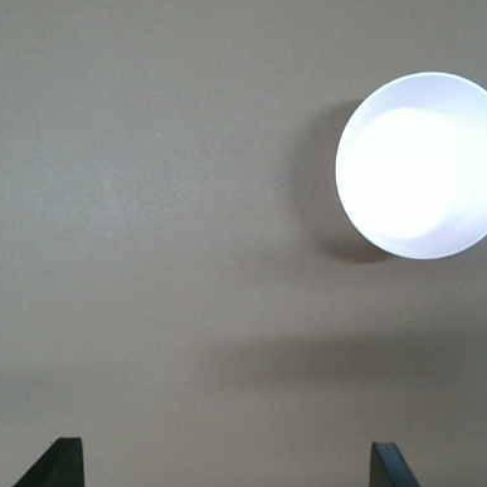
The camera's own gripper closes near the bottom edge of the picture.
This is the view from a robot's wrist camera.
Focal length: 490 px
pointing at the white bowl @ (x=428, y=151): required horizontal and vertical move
Right by 0.13 m, up by 0.14 m
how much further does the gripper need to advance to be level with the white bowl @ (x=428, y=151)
0.20 m
